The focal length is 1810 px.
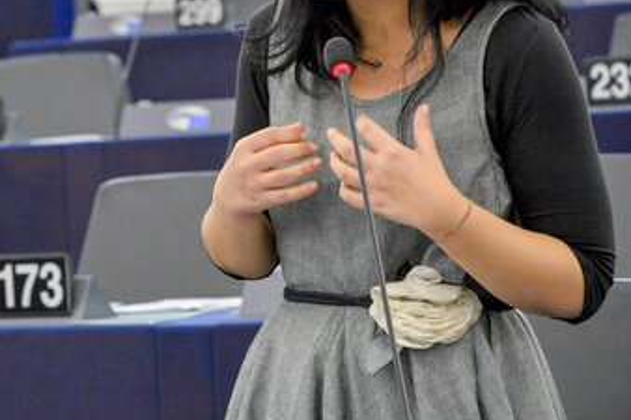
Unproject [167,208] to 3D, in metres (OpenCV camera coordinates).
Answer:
(-0.27, 0.00, 3.31)

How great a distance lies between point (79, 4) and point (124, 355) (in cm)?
512

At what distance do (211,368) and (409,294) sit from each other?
1.22 m

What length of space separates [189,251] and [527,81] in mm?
1851

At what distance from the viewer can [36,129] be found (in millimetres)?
4997

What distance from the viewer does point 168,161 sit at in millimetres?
4336

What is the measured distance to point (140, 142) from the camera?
4.29 meters

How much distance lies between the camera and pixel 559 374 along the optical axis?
2.17 metres

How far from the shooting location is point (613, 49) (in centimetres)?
512

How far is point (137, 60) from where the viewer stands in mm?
5784

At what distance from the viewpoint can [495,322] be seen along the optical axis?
1.54 m

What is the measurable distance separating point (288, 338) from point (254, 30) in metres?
0.28

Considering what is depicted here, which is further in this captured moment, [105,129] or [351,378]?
[105,129]

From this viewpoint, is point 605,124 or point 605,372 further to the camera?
point 605,124

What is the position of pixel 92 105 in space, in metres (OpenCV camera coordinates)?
(-0.62, -0.29, 4.98)

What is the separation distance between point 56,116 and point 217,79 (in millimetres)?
872

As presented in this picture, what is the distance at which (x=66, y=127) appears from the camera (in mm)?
4992

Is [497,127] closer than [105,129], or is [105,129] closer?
[497,127]

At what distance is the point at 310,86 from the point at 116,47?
4.43 metres

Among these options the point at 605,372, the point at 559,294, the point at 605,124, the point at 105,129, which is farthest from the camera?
the point at 105,129

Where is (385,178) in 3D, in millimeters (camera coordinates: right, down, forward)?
(52, -24, 1355)

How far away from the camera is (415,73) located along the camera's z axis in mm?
1537

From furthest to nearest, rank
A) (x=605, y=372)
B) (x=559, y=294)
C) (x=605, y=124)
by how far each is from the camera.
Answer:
1. (x=605, y=124)
2. (x=605, y=372)
3. (x=559, y=294)
